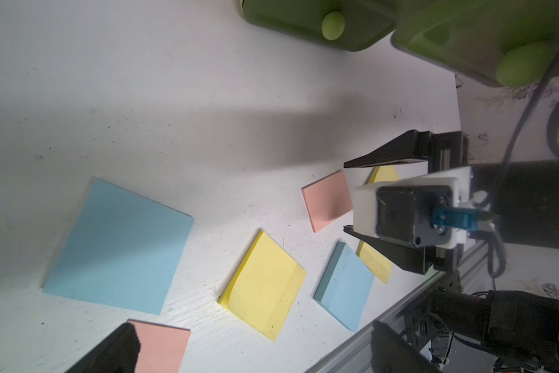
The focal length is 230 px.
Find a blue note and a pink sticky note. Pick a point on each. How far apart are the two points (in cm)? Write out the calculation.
Blue note: pixel (119, 256), depth ≈ 17.2 cm
Pink sticky note: pixel (326, 194), depth ≈ 29.0 cm
Gap in the image plane ≈ 19.3 cm
Depth gap = 29.0 − 17.2 = 11.8 cm
Straight-line distance = √(gap in the image plane² + depth gap²) = √(19.3² + 11.8²) = 22.6 cm
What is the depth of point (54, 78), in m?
0.158
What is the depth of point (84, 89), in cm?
16.7
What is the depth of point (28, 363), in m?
0.146
